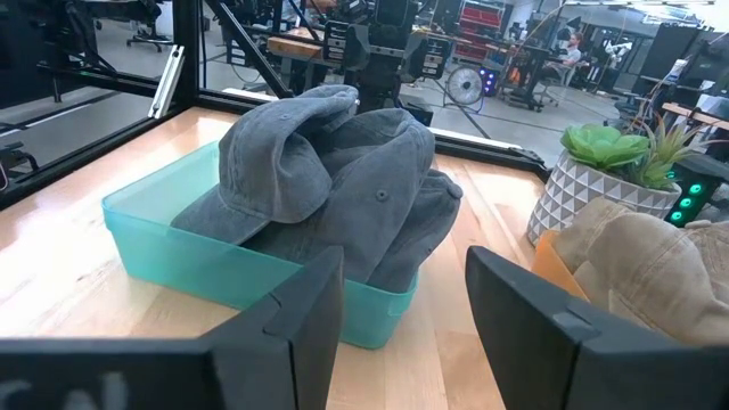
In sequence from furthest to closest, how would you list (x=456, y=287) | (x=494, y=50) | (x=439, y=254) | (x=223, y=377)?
(x=494, y=50)
(x=439, y=254)
(x=456, y=287)
(x=223, y=377)

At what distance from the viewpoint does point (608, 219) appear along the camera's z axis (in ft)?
1.17

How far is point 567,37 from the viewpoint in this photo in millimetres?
4421

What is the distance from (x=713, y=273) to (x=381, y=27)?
1.412 ft

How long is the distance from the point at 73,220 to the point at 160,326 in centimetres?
19.5

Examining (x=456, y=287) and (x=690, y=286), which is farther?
(x=456, y=287)

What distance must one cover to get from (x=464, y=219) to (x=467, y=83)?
170.17 inches

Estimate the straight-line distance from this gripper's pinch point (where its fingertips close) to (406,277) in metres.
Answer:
0.19

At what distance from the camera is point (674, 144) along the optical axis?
43.9 cm

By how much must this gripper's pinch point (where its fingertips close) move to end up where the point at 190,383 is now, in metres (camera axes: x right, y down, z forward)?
(-0.028, -0.001, -0.072)

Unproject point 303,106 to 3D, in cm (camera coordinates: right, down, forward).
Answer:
(-4.3, -7.1, 27.0)

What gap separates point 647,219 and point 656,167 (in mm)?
202

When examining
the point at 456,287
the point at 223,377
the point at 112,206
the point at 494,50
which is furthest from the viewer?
the point at 494,50

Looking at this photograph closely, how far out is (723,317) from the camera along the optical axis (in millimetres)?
239

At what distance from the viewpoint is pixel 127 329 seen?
28.9cm

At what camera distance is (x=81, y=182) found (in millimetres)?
461

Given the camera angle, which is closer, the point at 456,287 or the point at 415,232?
the point at 415,232

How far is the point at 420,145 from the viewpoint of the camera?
0.29m

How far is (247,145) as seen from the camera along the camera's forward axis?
258 millimetres

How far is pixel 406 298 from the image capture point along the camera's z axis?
27.5 cm

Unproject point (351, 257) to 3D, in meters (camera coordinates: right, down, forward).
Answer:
(-0.008, 0.040, 0.276)

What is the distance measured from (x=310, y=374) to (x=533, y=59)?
17.076 feet

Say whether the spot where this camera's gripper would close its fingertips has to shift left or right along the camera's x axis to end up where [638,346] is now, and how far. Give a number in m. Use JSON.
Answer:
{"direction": "right", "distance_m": 0.029}

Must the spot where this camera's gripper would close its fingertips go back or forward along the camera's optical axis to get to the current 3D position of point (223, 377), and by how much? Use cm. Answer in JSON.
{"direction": "back", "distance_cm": 6.8}

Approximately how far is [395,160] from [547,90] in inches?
207.32

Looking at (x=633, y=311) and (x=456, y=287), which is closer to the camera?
(x=633, y=311)

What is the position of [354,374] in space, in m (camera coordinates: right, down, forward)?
(-0.006, 0.131, 0.283)
